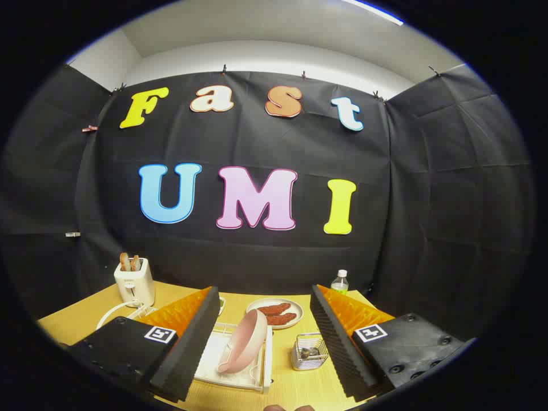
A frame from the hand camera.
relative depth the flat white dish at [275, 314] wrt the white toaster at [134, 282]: 12.1 cm
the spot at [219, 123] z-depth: 77.6 cm
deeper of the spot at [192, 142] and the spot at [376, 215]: the spot at [376, 215]
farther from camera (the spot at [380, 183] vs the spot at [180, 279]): the spot at [380, 183]
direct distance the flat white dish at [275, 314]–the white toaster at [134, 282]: 49.4 cm
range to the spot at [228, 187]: 77.3 cm
